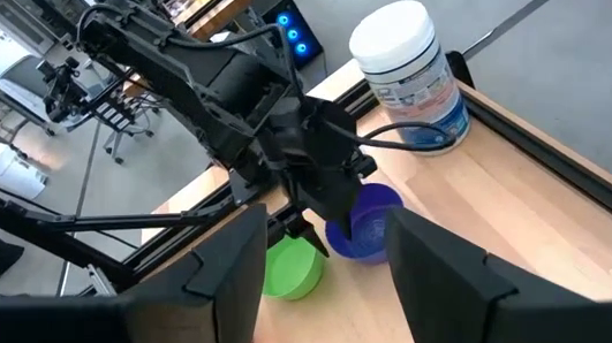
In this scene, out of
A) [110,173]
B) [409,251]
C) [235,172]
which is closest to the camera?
[409,251]

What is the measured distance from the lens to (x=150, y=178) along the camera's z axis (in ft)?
9.447

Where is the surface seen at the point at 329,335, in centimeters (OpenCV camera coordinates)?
(3.0, 21.5, 49.7)

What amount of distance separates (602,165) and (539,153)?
3.577 feet

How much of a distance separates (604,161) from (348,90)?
108.8 cm

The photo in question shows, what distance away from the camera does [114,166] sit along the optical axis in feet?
11.214

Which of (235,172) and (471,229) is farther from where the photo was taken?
(235,172)

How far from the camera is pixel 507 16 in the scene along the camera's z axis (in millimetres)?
1958

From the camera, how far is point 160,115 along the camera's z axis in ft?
11.606

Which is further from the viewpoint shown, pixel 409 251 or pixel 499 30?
pixel 499 30

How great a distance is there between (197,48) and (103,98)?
5.774ft

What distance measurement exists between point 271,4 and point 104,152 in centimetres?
242.1

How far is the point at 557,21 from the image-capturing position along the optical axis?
177.1 centimetres

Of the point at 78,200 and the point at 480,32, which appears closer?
the point at 480,32

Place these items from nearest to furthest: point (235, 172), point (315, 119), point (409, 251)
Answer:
point (409, 251)
point (315, 119)
point (235, 172)

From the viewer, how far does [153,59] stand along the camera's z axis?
1.437 ft

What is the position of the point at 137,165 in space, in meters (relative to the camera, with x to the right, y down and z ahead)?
(-1.449, -0.056, 3.171)

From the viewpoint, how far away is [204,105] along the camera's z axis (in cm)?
39.1

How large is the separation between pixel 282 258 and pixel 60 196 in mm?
3972

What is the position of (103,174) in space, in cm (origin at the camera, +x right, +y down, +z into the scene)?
(-191.2, 2.6, 345.9)

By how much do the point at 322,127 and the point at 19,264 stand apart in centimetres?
389.1

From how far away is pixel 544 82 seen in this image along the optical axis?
1.615 meters

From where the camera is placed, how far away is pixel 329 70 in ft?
8.331
